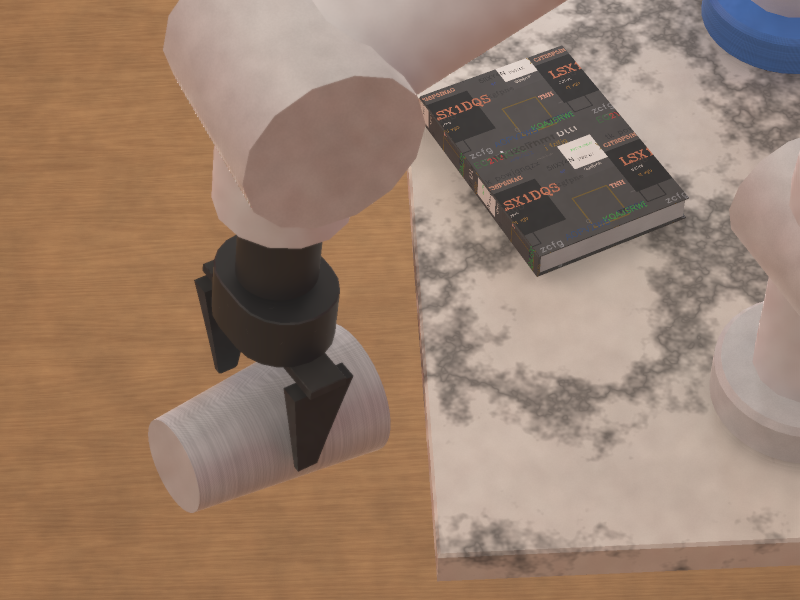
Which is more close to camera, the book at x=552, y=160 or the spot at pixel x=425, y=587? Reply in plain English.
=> That's the book at x=552, y=160.
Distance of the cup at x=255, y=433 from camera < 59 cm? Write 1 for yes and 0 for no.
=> 0
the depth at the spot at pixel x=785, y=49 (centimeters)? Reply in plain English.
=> About 151 cm.
